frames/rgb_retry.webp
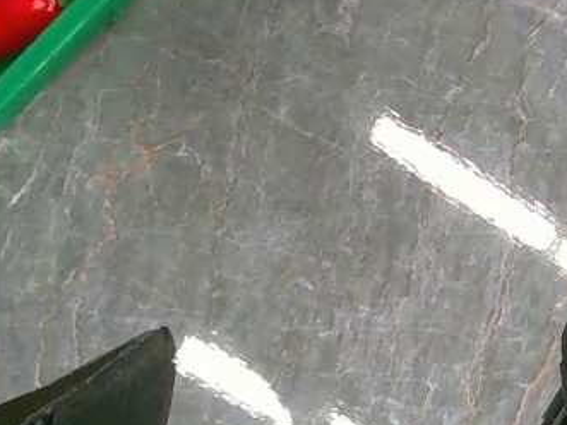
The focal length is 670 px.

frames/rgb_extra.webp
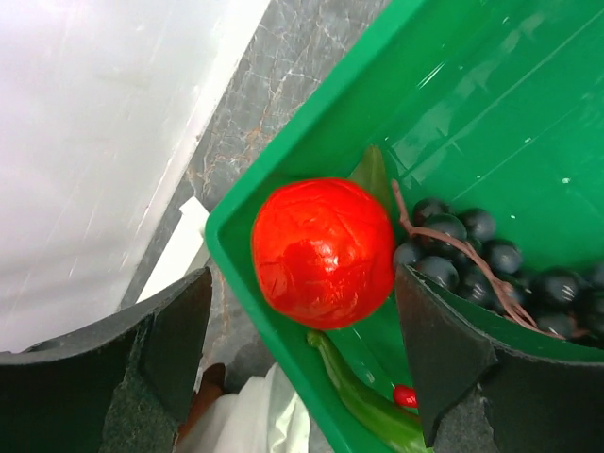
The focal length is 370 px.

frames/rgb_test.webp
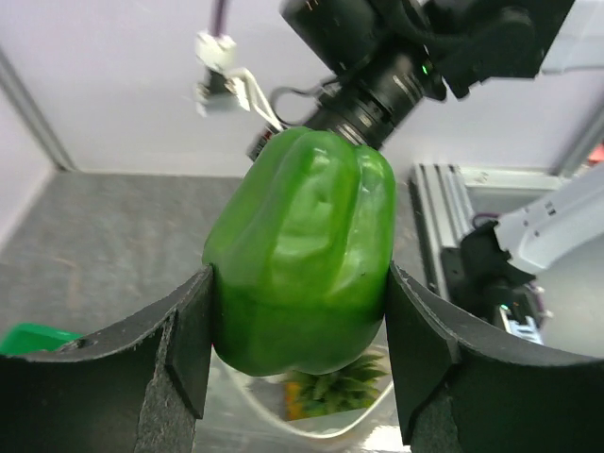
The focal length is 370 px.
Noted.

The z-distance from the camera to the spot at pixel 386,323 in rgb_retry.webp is 41 cm.
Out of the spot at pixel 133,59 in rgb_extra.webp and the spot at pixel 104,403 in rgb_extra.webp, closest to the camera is the spot at pixel 104,403 in rgb_extra.webp.
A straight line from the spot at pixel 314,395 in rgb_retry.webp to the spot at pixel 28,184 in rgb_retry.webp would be 21 cm long.
